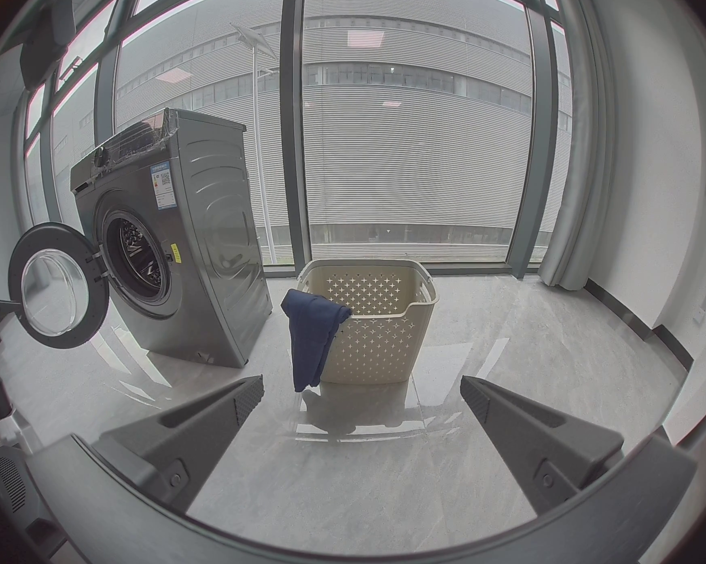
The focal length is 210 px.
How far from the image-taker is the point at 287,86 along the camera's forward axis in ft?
2.318

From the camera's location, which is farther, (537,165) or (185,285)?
(537,165)

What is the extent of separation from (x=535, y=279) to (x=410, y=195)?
3.729 ft

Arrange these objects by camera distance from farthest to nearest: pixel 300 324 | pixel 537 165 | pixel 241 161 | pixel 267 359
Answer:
pixel 537 165
pixel 267 359
pixel 241 161
pixel 300 324

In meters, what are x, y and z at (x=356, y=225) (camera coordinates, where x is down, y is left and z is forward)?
(-0.339, -0.022, 1.239)

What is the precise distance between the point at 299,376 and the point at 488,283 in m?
1.267

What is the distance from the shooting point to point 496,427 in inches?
2.63

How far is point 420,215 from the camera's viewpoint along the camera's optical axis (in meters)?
1.211

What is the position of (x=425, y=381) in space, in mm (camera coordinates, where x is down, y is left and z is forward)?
(349, -251, 673)

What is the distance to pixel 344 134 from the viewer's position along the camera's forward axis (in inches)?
38.08

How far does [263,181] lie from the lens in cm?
105.2

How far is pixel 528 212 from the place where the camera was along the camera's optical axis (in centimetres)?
108.0

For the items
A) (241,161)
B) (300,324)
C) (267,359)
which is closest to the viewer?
(300,324)

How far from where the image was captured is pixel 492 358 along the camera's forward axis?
0.728 m

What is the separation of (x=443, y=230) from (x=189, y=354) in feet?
4.869

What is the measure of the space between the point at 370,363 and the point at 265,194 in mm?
1047

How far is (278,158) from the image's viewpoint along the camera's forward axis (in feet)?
3.221

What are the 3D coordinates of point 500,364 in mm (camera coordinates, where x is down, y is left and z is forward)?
(332, -576, 694)

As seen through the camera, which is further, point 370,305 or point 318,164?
point 318,164

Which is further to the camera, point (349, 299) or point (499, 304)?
point (499, 304)

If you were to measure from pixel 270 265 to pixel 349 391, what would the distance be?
99.0 cm

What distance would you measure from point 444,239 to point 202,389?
1482 millimetres

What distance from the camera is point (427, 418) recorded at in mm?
556
